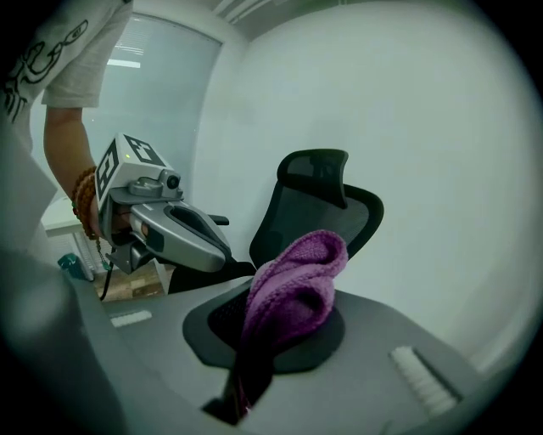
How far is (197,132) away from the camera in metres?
1.05

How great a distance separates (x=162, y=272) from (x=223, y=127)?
1.47m

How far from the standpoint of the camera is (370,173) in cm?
53.6

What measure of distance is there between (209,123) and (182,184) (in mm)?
693

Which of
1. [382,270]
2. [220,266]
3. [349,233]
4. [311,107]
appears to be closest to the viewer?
[220,266]

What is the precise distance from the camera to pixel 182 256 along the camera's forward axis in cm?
9.4

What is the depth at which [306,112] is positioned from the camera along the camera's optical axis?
0.68 meters

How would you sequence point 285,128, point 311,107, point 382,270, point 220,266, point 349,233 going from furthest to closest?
point 285,128 → point 311,107 → point 382,270 → point 349,233 → point 220,266

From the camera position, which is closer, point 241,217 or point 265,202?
point 265,202

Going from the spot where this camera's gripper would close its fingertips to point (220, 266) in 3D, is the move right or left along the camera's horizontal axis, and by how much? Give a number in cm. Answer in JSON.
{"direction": "left", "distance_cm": 3.9}

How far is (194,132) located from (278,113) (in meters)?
0.85

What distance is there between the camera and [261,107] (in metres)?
0.88

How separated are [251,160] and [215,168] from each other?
551 mm

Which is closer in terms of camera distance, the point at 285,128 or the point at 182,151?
the point at 285,128

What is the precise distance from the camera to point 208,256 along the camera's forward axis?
102 millimetres

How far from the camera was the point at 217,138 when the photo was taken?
1.21 metres

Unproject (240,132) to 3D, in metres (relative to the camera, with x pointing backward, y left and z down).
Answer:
(-1.053, 0.276, -0.763)

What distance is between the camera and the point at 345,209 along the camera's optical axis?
0.35 metres

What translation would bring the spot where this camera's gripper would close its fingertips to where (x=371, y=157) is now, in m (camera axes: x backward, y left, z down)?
(-0.415, -0.521, -0.347)

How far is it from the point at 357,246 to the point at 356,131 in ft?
2.04

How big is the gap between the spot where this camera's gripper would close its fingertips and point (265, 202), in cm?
86.6

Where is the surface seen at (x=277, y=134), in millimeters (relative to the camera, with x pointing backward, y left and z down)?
(-828, -48, -577)

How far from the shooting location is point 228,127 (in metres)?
1.15

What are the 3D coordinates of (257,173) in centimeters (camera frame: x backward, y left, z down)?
(-97.9, 10.1, -32.7)

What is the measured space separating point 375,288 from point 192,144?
1833mm

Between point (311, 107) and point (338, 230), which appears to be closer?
point (338, 230)

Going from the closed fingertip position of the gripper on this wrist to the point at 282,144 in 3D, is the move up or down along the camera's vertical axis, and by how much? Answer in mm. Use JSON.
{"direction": "up", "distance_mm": 540}
